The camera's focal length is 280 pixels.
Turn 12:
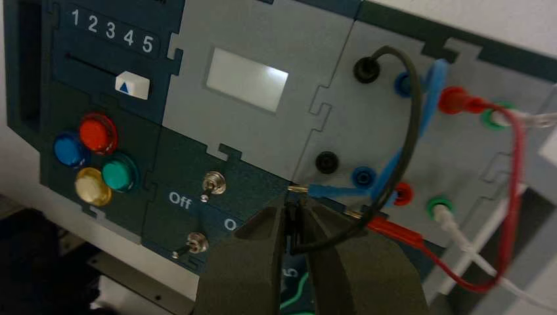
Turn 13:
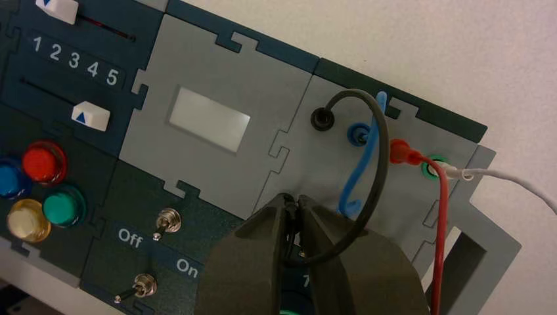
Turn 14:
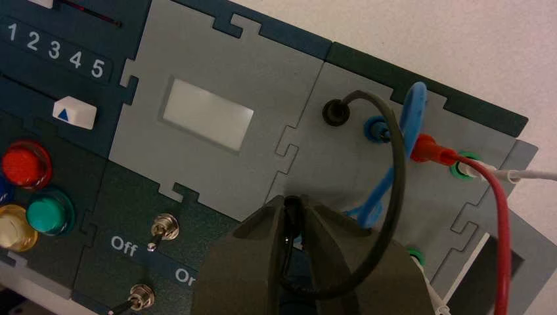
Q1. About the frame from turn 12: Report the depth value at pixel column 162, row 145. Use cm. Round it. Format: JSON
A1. {"value_cm": 20}

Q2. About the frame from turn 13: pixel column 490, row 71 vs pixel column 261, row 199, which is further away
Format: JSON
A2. {"value": "pixel column 490, row 71"}

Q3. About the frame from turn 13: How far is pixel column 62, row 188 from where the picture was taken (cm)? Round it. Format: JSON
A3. {"value_cm": 20}

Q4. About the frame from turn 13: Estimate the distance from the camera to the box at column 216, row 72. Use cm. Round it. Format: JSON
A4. {"value_cm": 17}

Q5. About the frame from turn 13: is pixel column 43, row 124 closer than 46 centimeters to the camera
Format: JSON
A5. {"value": true}

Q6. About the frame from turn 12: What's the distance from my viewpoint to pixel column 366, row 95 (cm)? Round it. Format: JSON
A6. {"value_cm": 15}

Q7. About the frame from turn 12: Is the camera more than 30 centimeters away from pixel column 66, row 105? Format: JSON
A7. {"value": false}

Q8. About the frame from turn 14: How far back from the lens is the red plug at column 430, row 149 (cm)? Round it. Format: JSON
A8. {"value_cm": 13}

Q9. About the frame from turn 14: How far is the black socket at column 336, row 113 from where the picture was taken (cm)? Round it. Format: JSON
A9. {"value_cm": 14}

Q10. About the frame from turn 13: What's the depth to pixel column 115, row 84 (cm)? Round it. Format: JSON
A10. {"value_cm": 18}

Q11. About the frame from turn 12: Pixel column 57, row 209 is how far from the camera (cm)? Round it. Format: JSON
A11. {"value_cm": 38}

